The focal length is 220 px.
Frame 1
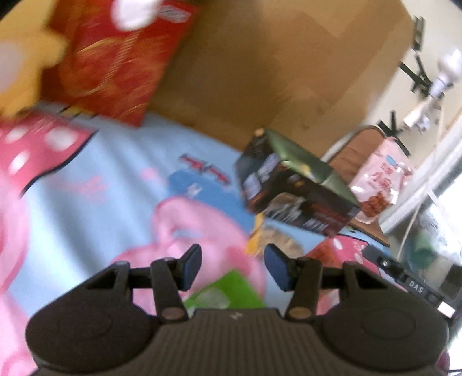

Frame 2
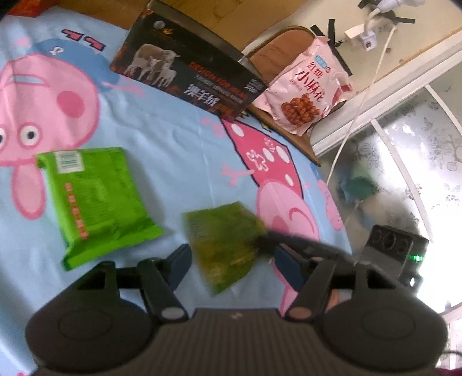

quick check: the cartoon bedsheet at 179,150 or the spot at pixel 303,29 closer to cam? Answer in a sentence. In this photo, of the cartoon bedsheet at 179,150 and the spot at pixel 303,29, the one closer to the camera is the cartoon bedsheet at 179,150.
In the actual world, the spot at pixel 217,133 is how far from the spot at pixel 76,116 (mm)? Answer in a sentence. Going straight from the spot at pixel 217,133 to the spot at pixel 76,116 covers 175 mm.
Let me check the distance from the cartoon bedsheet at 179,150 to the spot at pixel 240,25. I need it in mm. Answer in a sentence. The actual distance between the cartoon bedsheet at 179,150 and the spot at pixel 240,25 is close to 341 mm.
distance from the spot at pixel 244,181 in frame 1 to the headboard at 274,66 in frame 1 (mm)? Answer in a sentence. A straight line from the spot at pixel 244,181 in frame 1 to the headboard at 274,66 in frame 1 would be 225 mm long.
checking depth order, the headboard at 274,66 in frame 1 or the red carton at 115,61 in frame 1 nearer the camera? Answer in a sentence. In the depth comparison of the headboard at 274,66 in frame 1 and the red carton at 115,61 in frame 1, the closer one is the red carton.
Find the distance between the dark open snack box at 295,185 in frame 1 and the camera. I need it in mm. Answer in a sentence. The dark open snack box at 295,185 in frame 1 has a depth from the camera of 262 mm.
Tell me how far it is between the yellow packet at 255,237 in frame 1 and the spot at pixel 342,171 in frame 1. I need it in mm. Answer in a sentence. A straight line from the yellow packet at 255,237 in frame 1 to the spot at pixel 342,171 in frame 1 would be 408 mm long.
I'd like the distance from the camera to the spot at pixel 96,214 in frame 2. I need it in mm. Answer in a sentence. The range from the camera to the spot at pixel 96,214 in frame 2 is 100 mm.
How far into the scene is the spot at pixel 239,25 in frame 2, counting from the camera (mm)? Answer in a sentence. The estimated depth of the spot at pixel 239,25 in frame 2 from the camera is 335 mm.
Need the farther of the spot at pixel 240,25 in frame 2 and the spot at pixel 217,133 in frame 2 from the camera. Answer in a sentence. Of the two, the spot at pixel 240,25 in frame 2 and the spot at pixel 217,133 in frame 2, the farther is the spot at pixel 240,25 in frame 2.
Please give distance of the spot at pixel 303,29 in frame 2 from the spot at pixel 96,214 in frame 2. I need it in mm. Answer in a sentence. A string stretched from the spot at pixel 303,29 in frame 2 to the spot at pixel 96,214 in frame 2 would measure 516 mm.
